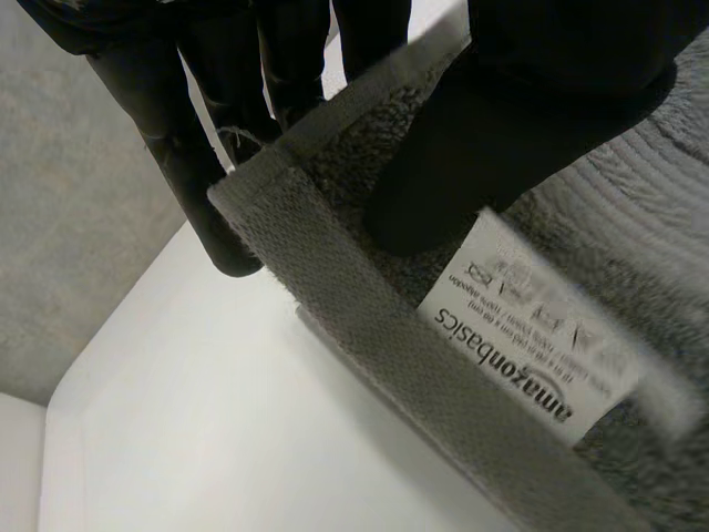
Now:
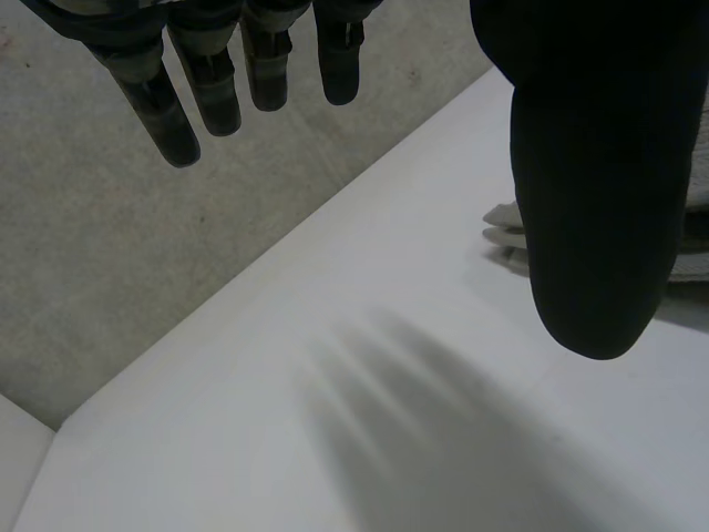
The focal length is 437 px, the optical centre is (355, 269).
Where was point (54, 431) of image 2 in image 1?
[44, 405]
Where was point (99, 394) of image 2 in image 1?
[82, 357]
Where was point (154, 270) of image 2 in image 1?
[107, 211]
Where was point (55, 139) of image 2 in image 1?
out of view
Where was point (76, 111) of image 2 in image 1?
out of view
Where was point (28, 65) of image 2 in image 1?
out of view
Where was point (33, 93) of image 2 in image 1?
out of view
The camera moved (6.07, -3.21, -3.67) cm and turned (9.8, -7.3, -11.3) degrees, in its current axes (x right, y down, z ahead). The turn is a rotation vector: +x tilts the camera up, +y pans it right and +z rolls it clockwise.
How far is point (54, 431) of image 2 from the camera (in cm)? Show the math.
In image 1: (44, 405)
Lens distortion: small
With the camera's turn undone = (44, 405) rotated by (-9.8, 7.3, 11.3) degrees = (80, 418)
Shift in x = 80 − 54 = 26 px
Pixels from centre = 80 − 355 = -275 px
Depth = (focal length × move right − pixels from centre × move ahead) / shift = (437 × 6.07 − (-275) × (-3.67)) / 26 = (2652.59 − 1009.25) / 26 = 1643.34 / 26 = 63.2 cm
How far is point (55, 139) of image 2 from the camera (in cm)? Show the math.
In image 1: out of view, so can't triangulate
Estimated depth ≈ 56.1 cm
